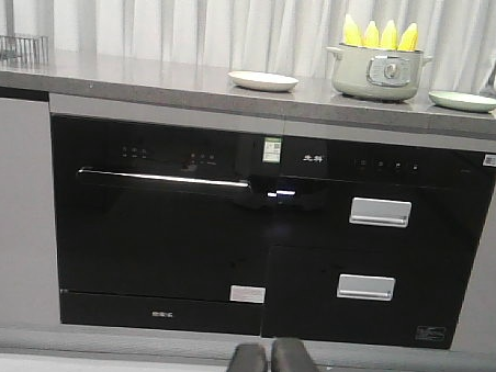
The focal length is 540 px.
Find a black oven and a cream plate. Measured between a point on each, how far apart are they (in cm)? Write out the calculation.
Black oven: pixel (157, 220), depth ≈ 147.5 cm
Cream plate: pixel (263, 79), depth ≈ 155.6 cm
Difference across the image ≈ 49.6 cm
Depth difference = 155.6 − 147.5 = 8.1 cm
Straight-line distance = √(difference across the image² + depth difference²) = √(49.6² + 8.1²) = 50.3 cm
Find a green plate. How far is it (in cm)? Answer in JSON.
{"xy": [464, 101], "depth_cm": 144.1}
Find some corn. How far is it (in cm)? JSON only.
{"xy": [372, 37], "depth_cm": 157.8}
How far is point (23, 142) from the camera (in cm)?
137.4
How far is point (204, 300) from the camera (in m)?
1.585
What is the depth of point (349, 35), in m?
1.545
